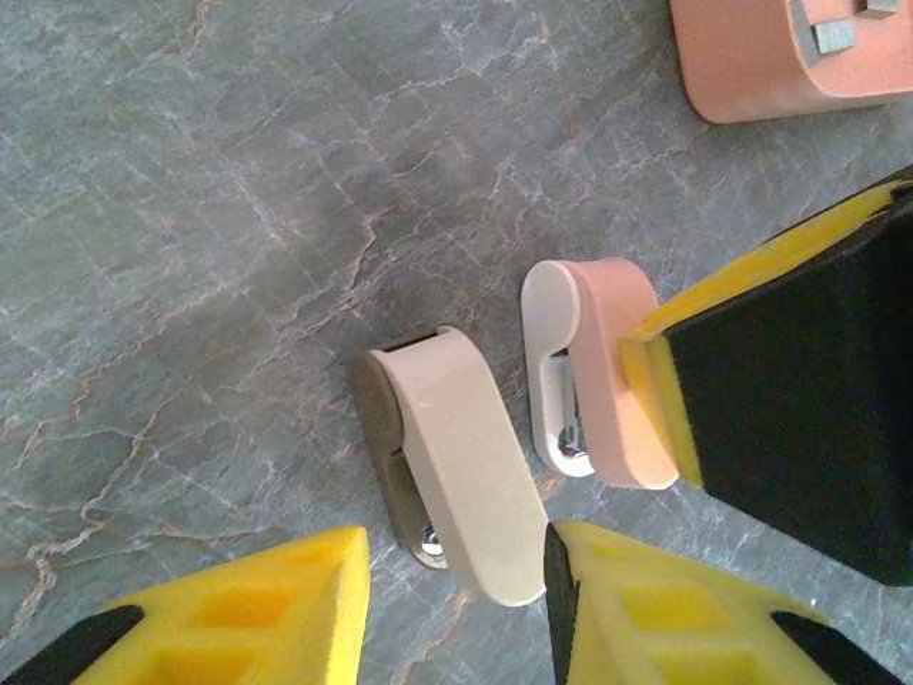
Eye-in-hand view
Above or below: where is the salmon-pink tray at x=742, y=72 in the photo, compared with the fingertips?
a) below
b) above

b) above

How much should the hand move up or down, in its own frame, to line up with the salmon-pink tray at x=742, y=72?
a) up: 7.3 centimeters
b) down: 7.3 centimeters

a) up: 7.3 centimeters

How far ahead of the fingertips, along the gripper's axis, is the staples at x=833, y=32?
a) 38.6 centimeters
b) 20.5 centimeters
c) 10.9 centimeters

b) 20.5 centimeters

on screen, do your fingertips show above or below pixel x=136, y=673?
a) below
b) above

b) above

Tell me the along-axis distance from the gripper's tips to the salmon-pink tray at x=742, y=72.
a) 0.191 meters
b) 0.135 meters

b) 0.135 meters

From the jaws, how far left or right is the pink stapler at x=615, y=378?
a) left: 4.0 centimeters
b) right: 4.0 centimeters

b) right: 4.0 centimeters

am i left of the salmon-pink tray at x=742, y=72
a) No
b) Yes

b) Yes

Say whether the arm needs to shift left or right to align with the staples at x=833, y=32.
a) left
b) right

b) right

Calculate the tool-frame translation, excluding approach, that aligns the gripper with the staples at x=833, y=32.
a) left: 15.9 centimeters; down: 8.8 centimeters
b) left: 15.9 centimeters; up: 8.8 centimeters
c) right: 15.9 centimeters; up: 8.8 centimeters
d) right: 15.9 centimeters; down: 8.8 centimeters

c) right: 15.9 centimeters; up: 8.8 centimeters

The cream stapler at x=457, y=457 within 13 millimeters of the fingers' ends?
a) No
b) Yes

a) No

